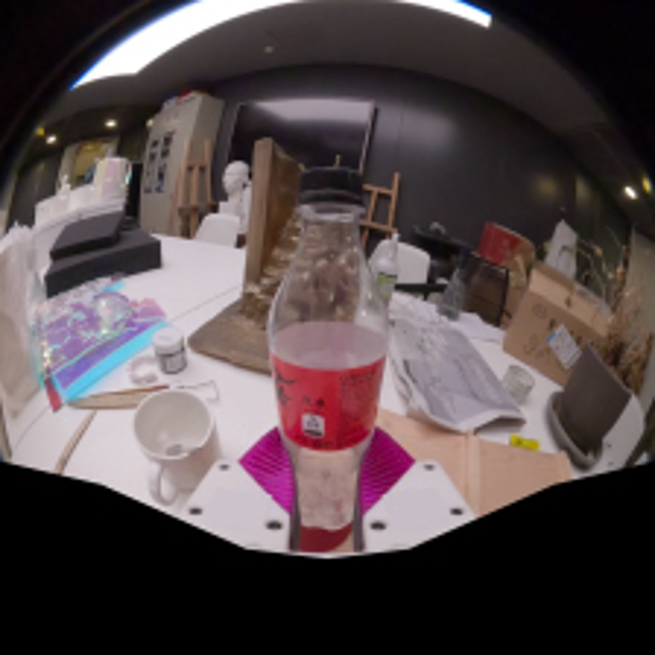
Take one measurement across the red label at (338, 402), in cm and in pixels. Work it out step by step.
Actual size ≈ 3.9 cm
Endpoints: (278, 401), (374, 404)
Size in the image = √((374 - 278)² + (404 - 401)²) = 96 px
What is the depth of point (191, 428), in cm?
24.8
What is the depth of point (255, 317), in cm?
49.0
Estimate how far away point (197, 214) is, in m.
2.277
